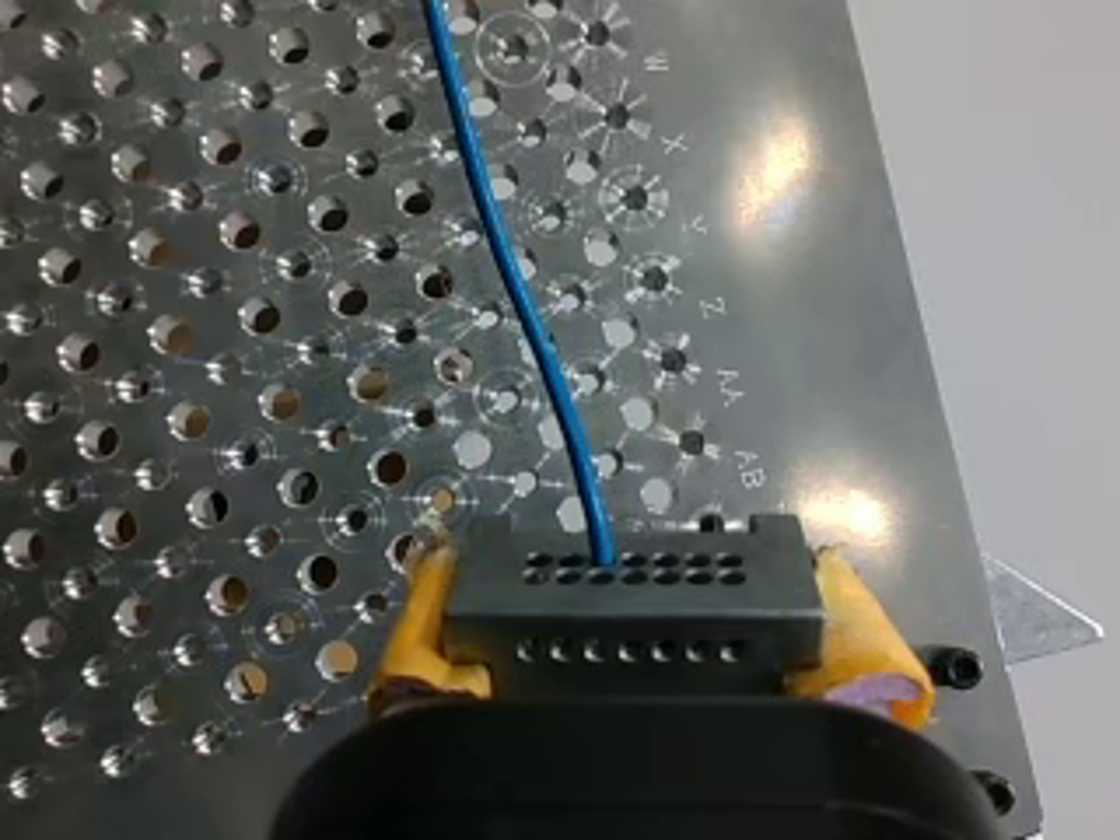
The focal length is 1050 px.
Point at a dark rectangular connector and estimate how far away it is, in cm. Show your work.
Pixel: (698, 621)
Endpoints: (449, 609), (820, 604)
Size in pixels = √((820 − 449)² + (609 − 604)²) = 371 px
Actual size ≈ 4.0 cm
Distance from the camera = focal length × actual size ÷ size in pixels = 1050 × 4.0 ÷ 371 = 11.3 cm
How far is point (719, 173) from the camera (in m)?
0.253
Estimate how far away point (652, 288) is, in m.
0.249
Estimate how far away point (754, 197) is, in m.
0.253
